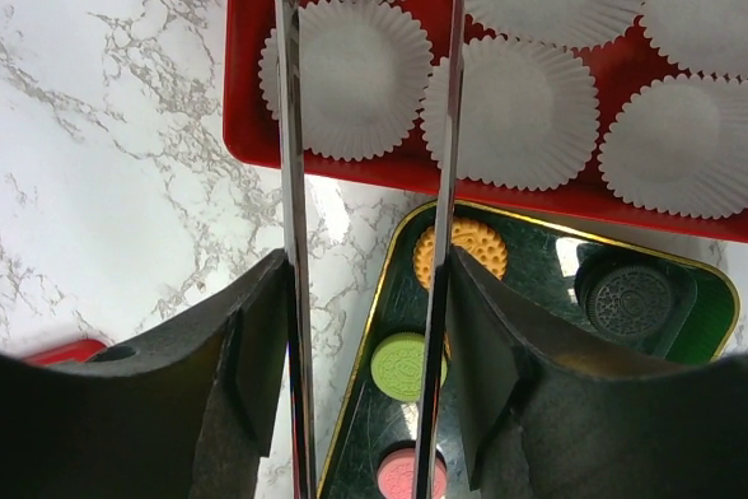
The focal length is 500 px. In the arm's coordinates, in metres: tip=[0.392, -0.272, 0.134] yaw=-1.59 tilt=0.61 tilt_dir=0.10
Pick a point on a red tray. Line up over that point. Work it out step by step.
Red tray: pixel (626, 65)
Where the gripper would land: (387, 169)
Gap right in the picture: about 0.109 m
Gap up in the picture: about 0.054 m
Picture right, in the arm's axes = (cos(yaw), sin(yaw)) = (cos(-1.59), sin(-1.59)) = (-0.019, -1.000)
Picture up, in the arm's axes = (-sin(yaw), cos(yaw)) = (1.000, -0.019)
Move = gap right * picture right + gap up * picture up = 0.109 * (-0.019, -1.000) + 0.054 * (1.000, -0.019) = (0.052, -0.110) m
New position = tip + move = (0.392, -0.272) + (0.052, -0.110) = (0.444, -0.382) m
Length of the move = sqrt(0.052^2 + (-0.110)^2) = 0.122 m
Lined up before moving (within 0.02 m)? 0.122 >= 0.02, so no
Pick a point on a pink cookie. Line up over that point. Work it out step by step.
Pink cookie: pixel (394, 476)
Where the gripper would land: (387, 169)
Gap right in the picture: about 0.007 m
Gap up in the picture: about -0.202 m
Picture right, in the arm's axes = (cos(yaw), sin(yaw)) = (cos(-1.59), sin(-1.59)) = (-0.019, -1.000)
Picture up, in the arm's axes = (-sin(yaw), cos(yaw)) = (1.000, -0.019)
Move = gap right * picture right + gap up * picture up = 0.007 * (-0.019, -1.000) + (-0.202) * (1.000, -0.019) = (-0.202, -0.003) m
New position = tip + move = (0.392, -0.272) + (-0.202, -0.003) = (0.190, -0.275) m
Length of the move = sqrt((-0.202)^2 + (-0.003)^2) = 0.202 m
Lined up before moving (within 0.02 m)? 0.202 >= 0.02, so no
